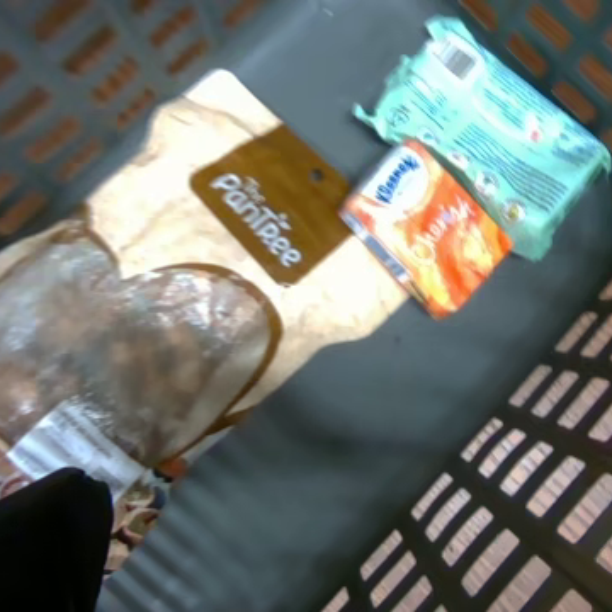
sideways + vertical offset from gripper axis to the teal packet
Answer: right 1.9 in, up 1.7 in
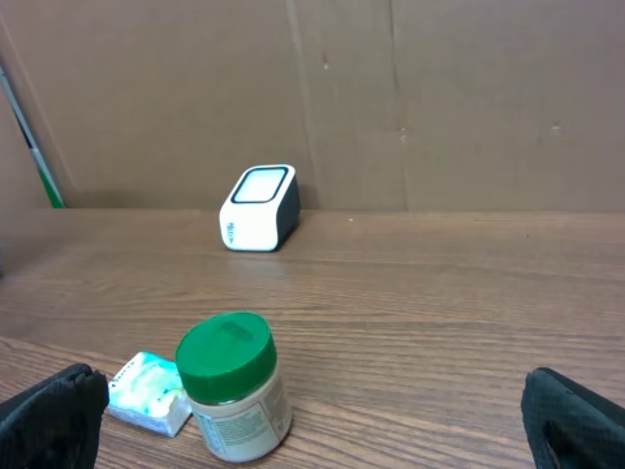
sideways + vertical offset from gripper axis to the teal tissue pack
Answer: left 5.4 in, down 7.0 in
